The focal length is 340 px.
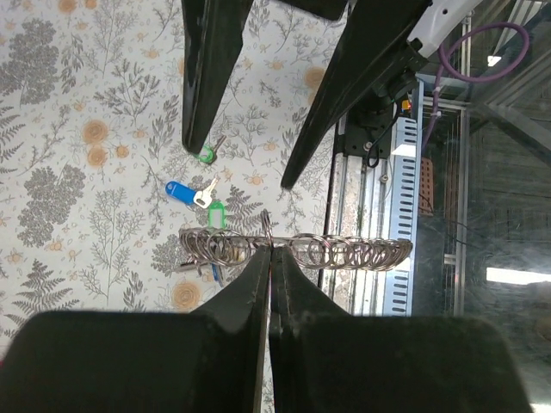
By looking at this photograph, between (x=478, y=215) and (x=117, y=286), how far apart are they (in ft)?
1.755

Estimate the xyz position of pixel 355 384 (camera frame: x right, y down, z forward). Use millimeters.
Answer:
(7, 15, 29)

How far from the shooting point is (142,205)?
489mm

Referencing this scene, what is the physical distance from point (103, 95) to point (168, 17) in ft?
0.558

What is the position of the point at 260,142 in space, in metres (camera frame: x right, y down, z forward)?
(-0.026, -0.105, 0.512)

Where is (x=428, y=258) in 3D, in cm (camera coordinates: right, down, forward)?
(21.8, 6.9, 48.2)

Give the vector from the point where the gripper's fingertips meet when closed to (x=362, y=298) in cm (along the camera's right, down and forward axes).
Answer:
(12.3, 10.5, 31.9)

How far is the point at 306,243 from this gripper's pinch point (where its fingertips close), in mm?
21

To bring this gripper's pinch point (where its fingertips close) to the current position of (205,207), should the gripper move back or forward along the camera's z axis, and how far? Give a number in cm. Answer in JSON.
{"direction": "forward", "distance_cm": 34.0}

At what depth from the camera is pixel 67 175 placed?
0.497 meters

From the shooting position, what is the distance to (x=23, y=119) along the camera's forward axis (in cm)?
51.3

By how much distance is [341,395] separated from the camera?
0.029 m

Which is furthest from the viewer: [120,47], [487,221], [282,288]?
[120,47]

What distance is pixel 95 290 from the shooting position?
18.29 inches

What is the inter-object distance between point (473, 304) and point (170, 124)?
1.702ft

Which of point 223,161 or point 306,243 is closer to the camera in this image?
point 306,243

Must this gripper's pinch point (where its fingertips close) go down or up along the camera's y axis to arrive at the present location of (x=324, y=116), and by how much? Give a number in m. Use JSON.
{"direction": "up", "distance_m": 0.050}

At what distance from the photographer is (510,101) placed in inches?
22.34

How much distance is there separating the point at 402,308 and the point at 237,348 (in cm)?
47.1

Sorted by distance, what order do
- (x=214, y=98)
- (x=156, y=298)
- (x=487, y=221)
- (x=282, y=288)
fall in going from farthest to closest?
(x=487, y=221), (x=156, y=298), (x=214, y=98), (x=282, y=288)

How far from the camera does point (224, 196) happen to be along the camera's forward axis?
0.494m

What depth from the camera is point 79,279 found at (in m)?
0.467

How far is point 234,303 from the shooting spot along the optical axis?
0.083 m

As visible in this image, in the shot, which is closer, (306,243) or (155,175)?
(306,243)

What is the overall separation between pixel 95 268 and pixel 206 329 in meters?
0.510

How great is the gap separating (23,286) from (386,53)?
0.554 m

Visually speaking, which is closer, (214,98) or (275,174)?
(214,98)
